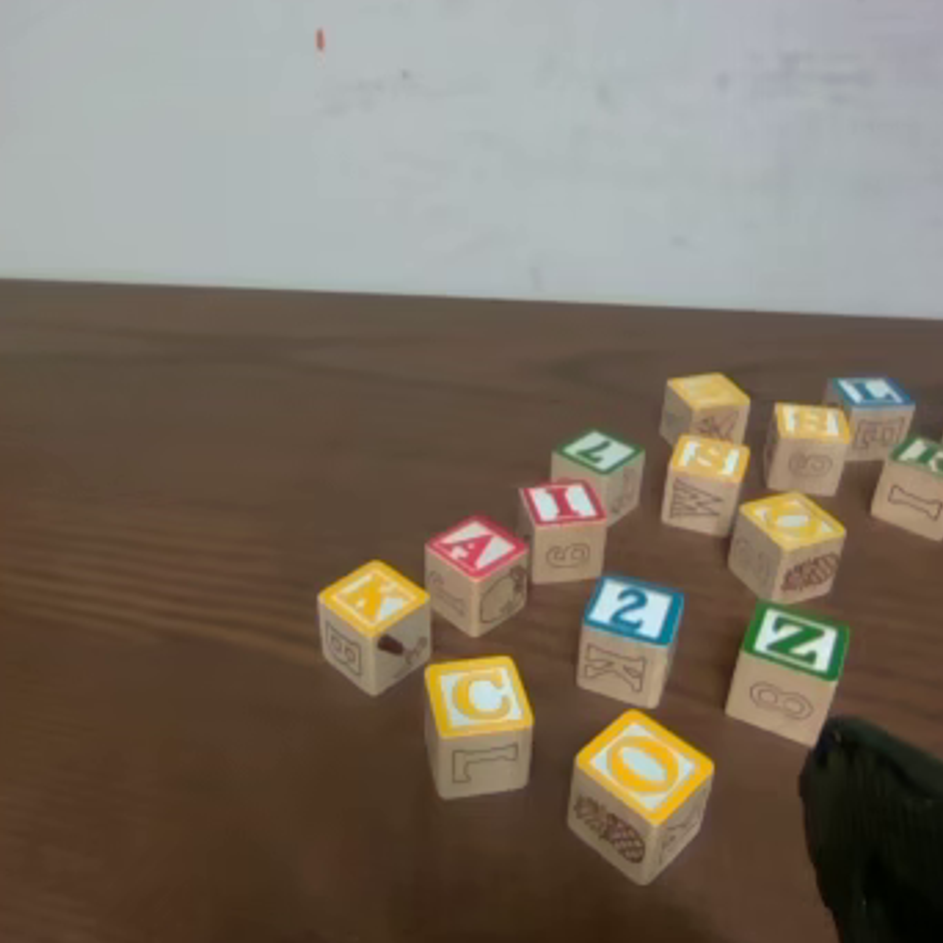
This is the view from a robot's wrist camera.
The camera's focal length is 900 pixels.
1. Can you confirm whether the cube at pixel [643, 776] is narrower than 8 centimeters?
Yes.
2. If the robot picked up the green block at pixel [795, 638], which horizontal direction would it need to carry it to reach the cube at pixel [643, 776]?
Left.
